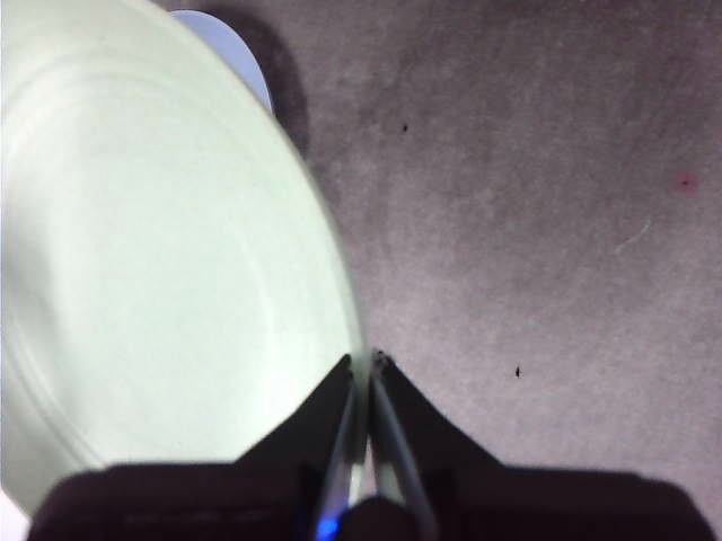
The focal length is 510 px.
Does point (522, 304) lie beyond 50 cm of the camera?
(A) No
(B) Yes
(A)
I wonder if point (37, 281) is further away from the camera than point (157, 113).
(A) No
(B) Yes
(B)
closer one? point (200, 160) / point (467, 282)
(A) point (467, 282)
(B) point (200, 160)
(B)
